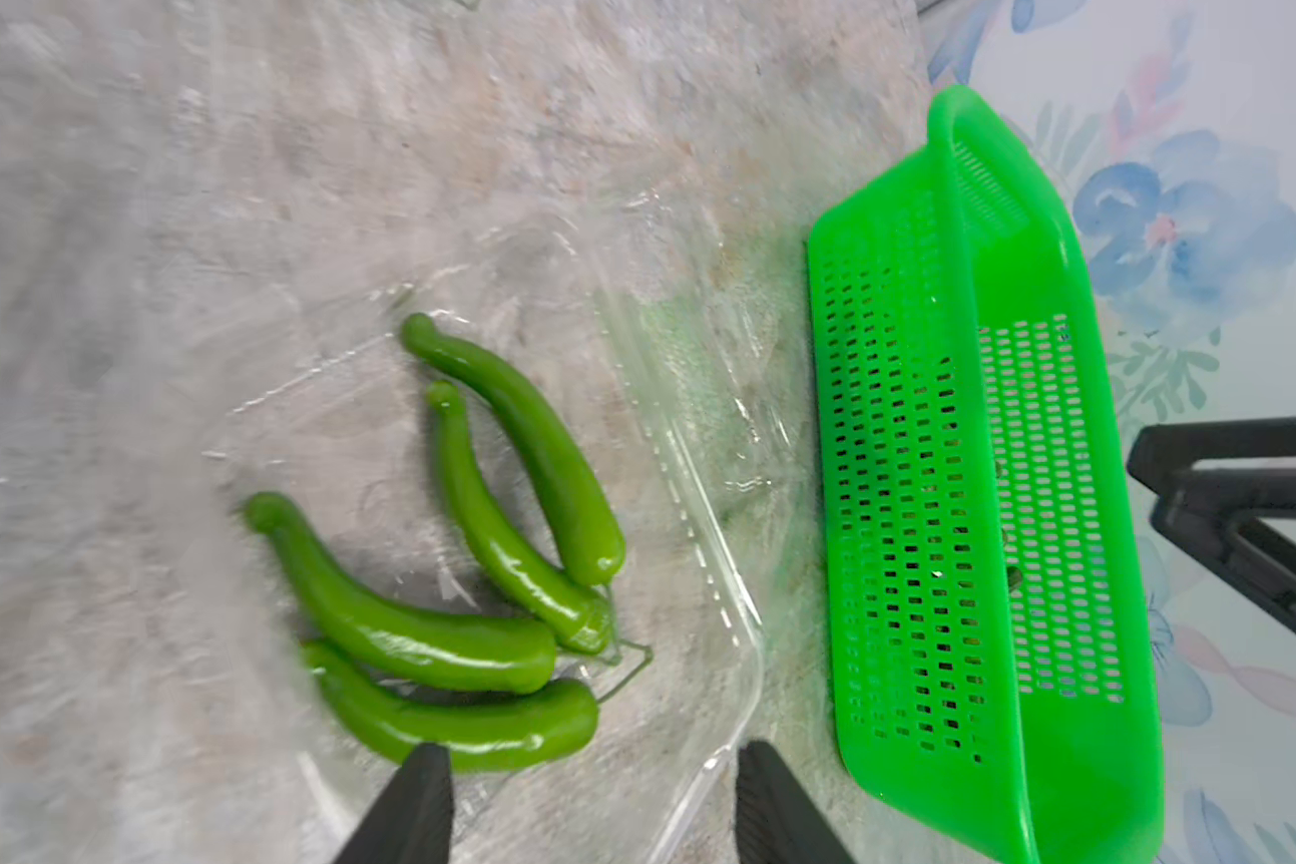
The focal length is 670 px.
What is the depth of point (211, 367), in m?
0.18
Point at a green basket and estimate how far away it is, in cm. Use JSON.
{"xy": [994, 697], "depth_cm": 26.9}
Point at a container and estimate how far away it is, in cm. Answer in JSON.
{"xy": [293, 409], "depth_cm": 19.1}
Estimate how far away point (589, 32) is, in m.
0.30
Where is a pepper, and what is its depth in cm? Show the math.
Location: (446, 652)
Opposite edges: (278, 557), (542, 685)
Size in the image = sqrt((542 - 278)^2 + (685 - 557)^2) = 293 px
Actual size ≈ 8.4 cm
Depth = focal length * actual size / size in the image = 670 * 8.4 / 293 = 19.2 cm
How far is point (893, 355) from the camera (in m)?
0.34
